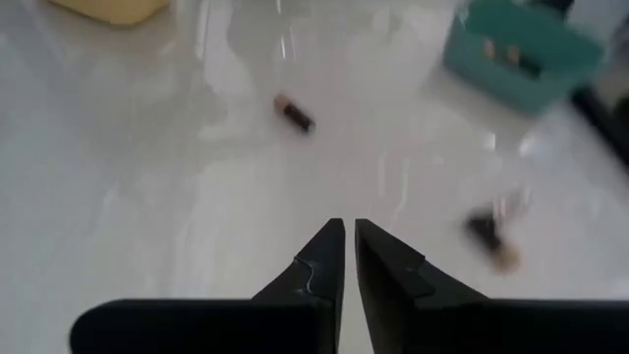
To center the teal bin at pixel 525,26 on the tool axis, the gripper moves 24.4 centimeters right and 9.5 centimeters up.
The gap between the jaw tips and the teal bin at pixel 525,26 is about 42.5 centimeters.
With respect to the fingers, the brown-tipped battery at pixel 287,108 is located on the left.
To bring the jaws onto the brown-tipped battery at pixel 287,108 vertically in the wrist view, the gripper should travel 1.1 centimeters up.
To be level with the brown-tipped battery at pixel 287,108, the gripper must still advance 21.6 centimeters.
